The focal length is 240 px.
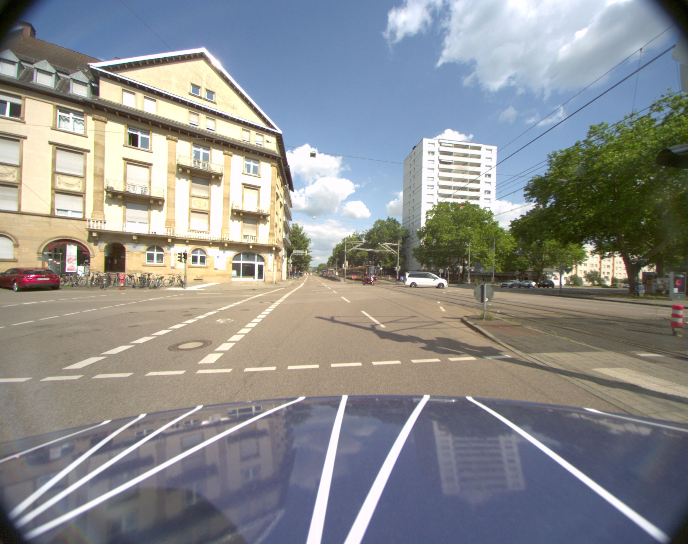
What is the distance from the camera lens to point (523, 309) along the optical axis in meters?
12.3

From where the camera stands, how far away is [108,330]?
688 centimetres

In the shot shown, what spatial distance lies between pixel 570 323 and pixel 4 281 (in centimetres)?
3090

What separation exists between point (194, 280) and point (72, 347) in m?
21.9

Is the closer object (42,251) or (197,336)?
(197,336)

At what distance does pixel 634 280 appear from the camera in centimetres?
2581

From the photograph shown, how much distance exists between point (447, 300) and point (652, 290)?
3002 centimetres

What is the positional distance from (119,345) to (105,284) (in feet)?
53.1

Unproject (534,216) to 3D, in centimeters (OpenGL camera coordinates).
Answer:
(2189, 670, -2789)

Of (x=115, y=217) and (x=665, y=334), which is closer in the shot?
(x=665, y=334)

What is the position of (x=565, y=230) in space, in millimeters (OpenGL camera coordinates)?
(23058, 4612, -25288)

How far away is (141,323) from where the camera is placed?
25.3 ft

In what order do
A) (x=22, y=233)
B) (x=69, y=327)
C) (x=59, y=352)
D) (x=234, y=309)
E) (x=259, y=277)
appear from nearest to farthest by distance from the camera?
(x=59, y=352) → (x=69, y=327) → (x=234, y=309) → (x=22, y=233) → (x=259, y=277)

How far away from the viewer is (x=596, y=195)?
2624 cm

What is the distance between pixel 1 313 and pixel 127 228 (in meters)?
16.3

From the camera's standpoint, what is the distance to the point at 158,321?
8035 mm

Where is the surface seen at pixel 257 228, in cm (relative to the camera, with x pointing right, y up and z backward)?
(-1035, 551, -2854)

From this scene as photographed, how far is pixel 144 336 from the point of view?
629 centimetres

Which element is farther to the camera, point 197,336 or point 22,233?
point 22,233

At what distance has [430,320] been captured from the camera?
29.0 ft

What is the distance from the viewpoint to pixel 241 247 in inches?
1080

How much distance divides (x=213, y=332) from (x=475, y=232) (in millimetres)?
59505

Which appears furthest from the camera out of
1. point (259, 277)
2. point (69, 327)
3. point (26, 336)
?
point (259, 277)
